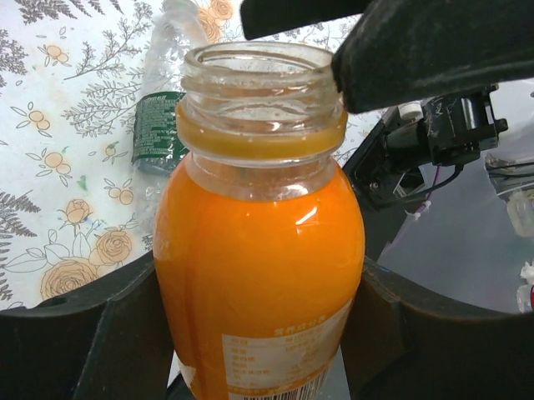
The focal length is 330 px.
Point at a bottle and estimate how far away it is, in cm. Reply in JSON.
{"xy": [259, 231], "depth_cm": 7.4}
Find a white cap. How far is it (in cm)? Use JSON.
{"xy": [410, 112], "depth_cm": 47.9}
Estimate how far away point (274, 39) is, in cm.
40.3
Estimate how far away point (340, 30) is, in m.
0.49
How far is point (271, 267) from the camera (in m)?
0.07
